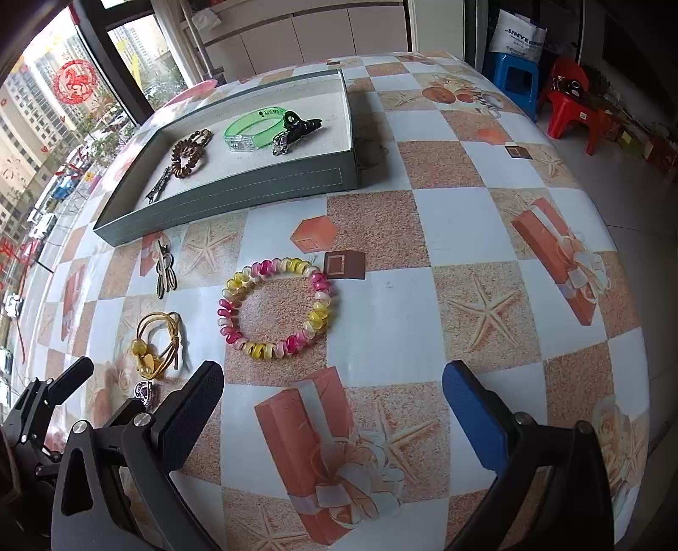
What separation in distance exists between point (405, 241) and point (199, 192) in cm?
15.7

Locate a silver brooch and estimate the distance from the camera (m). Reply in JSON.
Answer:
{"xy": [144, 392], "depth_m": 0.139}

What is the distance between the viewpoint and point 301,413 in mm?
126

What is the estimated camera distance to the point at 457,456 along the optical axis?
0.101 metres

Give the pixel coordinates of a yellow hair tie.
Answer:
(159, 343)

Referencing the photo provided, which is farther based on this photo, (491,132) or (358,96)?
(358,96)

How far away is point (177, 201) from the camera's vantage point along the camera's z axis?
0.179 metres

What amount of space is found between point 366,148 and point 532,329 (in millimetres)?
192

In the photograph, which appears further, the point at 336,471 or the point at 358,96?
the point at 358,96

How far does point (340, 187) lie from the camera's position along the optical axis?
0.181 m

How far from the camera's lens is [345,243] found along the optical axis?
165mm

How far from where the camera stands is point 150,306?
0.576ft

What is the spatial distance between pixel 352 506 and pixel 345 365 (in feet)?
0.260

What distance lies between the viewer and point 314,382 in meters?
0.132

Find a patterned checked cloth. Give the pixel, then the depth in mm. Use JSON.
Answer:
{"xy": [487, 297], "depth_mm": 133}

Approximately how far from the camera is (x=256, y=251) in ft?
0.577

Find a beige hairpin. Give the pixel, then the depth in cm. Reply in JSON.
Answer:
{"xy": [165, 271], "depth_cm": 18.5}

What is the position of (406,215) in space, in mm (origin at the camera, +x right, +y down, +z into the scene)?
(50, -50, 167)

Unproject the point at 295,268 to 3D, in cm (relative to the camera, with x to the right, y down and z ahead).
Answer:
(-2.3, -1.3, 16.0)

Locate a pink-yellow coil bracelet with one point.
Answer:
(276, 310)

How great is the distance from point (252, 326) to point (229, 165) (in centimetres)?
17.3

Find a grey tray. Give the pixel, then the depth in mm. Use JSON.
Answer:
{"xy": [237, 195], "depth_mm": 182}

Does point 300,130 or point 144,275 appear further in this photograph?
point 300,130
